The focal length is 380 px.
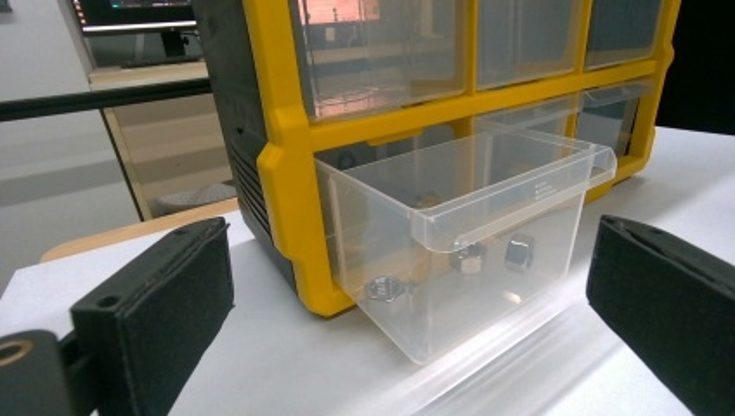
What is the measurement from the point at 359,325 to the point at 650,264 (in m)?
0.179

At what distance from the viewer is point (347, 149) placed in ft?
0.679

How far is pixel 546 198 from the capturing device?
0.157m

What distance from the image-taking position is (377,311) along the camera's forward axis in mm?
191

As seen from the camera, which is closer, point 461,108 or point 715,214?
point 461,108

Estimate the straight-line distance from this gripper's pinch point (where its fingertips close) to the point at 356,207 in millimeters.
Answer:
63

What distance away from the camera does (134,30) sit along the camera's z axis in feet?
4.681

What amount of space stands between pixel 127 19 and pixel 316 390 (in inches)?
66.39

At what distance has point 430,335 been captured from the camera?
167 mm

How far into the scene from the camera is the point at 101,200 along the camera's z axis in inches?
45.99

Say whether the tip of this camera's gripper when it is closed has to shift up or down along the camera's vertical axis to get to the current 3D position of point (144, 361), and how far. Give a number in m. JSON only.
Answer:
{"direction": "down", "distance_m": 0.017}

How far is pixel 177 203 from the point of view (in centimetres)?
132.1

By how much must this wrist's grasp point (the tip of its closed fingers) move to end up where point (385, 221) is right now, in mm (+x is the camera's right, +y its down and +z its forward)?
(-3, -1, 43)

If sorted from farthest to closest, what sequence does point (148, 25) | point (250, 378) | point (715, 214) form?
point (148, 25) > point (715, 214) > point (250, 378)

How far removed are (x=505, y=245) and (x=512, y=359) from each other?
2.61 inches

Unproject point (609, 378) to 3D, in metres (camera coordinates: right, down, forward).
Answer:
(0.118, 0.083, 0.181)

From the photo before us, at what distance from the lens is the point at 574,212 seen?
199 mm

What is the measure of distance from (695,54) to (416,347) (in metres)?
1.012

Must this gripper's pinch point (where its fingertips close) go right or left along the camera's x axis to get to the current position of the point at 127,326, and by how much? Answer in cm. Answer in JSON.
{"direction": "left", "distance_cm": 4.4}

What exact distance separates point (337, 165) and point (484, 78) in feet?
0.397

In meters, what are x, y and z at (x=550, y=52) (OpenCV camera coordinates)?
(0.137, -0.115, 0.278)

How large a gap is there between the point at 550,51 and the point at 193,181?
52.19 inches

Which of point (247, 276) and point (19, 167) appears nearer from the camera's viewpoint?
point (247, 276)

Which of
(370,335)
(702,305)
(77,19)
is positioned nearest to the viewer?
(702,305)

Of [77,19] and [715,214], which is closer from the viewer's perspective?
[715,214]

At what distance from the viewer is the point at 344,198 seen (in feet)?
0.592

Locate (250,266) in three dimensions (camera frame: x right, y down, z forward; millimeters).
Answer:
(-93, 47, 301)
